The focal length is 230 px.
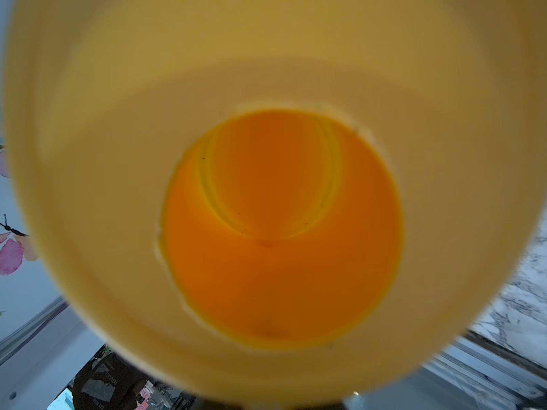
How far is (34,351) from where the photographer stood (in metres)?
0.213

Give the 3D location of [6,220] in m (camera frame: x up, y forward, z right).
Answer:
(-0.027, 0.394, -0.494)

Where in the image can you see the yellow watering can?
[109,177]

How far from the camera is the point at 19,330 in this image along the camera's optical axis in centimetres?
45.6

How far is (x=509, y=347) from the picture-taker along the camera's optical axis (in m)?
0.283

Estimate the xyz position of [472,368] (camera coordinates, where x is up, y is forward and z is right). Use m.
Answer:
(-0.200, 0.317, 0.259)

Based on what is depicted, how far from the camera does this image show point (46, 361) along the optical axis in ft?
0.715

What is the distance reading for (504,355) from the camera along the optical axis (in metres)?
0.290

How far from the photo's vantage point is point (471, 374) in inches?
12.71

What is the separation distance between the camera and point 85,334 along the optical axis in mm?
246

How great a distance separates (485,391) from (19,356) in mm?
547

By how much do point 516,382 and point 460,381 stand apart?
2.29 inches

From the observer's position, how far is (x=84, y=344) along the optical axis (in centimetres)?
24.9

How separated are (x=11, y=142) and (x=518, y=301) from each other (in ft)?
1.342
